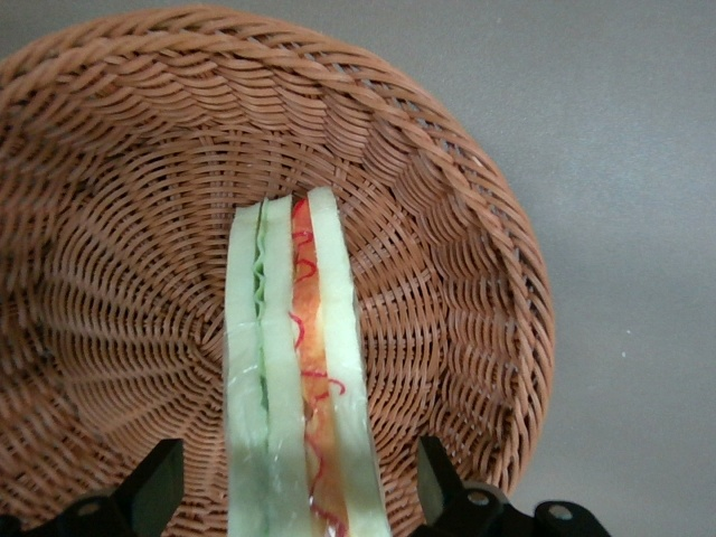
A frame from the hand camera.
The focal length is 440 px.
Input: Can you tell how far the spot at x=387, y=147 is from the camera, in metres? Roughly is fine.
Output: Depth: 0.18 metres.
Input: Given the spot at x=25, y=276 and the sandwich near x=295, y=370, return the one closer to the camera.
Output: the sandwich near x=295, y=370
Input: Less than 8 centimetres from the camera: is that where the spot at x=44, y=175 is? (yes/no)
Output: No
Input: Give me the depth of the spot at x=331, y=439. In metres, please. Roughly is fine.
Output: It's 0.14 metres away.
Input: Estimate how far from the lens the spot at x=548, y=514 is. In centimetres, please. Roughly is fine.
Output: Around 10 centimetres.
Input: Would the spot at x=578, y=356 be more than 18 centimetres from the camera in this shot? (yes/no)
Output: Yes
